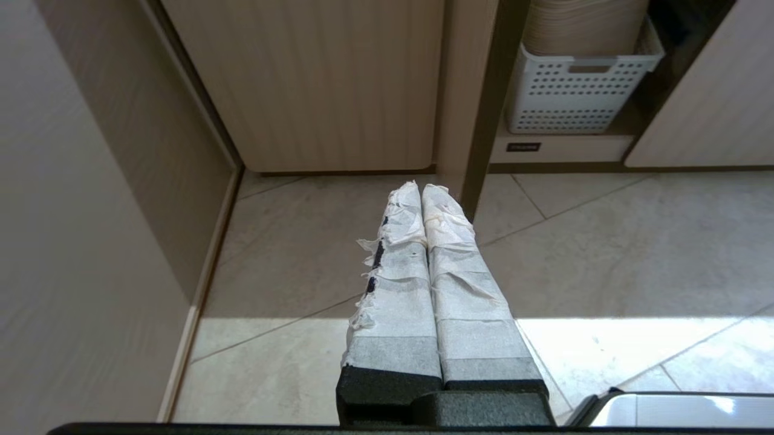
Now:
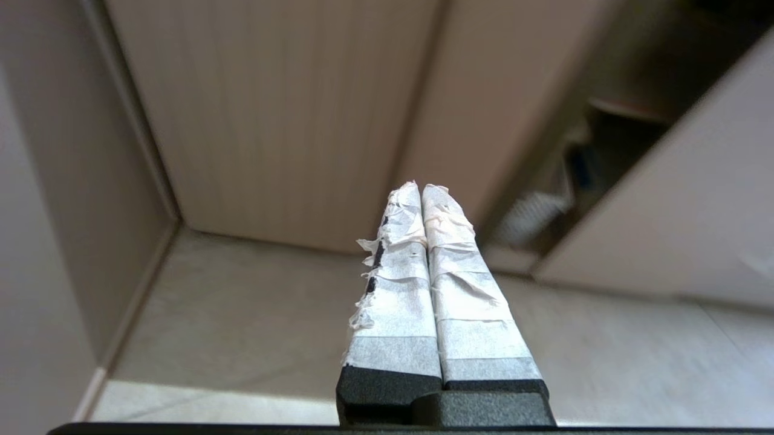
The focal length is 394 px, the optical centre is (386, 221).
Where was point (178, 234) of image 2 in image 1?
[242, 180]
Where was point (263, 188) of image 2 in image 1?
[311, 106]
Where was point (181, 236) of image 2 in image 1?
[245, 182]
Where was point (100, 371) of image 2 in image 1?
[193, 309]
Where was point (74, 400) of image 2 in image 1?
[174, 334]
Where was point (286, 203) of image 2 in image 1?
[337, 121]
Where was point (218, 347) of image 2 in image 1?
[297, 279]
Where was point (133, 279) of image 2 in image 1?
[206, 223]
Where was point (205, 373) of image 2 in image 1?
[288, 303]
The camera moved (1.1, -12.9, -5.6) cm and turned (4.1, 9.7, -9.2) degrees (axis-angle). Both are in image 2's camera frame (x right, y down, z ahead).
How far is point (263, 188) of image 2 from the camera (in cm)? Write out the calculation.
In image 1: (311, 106)
Lens distortion: small
Corrected for the turn = (311, 106) rotated by (-4.1, -9.7, 9.2) degrees = (259, 116)
Disparity in y = 116 - 188 = -72 px
Pixels from centre = 116 - 221 = -105 px
Depth = (focal length * move down - pixels from centre * move ahead) / disparity = (394 * (-12.9) - (-105) * (-5.6)) / (-72) = (-5082.6 - 588) / (-72) = -5670.6 / (-72) = 78.8 cm
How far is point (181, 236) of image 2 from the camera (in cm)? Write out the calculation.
In image 1: (245, 182)
Lens distortion: small
Corrected for the turn = (245, 182) rotated by (-4.1, -9.7, 9.2) degrees = (172, 179)
Disparity in y = 179 - 236 = -57 px
Pixels from centre = 179 - 221 = -42 px
Depth = (focal length * move down - pixels from centre * move ahead) / disparity = (394 * (-12.9) - (-42) * (-5.6)) / (-57) = (-5082.6 - 235.2) / (-57) = -5317.8 / (-57) = 93.3 cm
